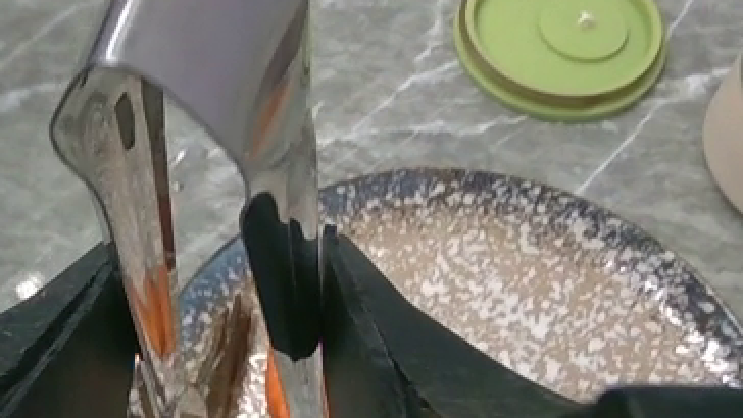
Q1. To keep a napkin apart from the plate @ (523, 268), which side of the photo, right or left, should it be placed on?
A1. Left

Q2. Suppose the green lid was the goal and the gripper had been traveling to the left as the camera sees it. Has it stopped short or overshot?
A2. Overshot

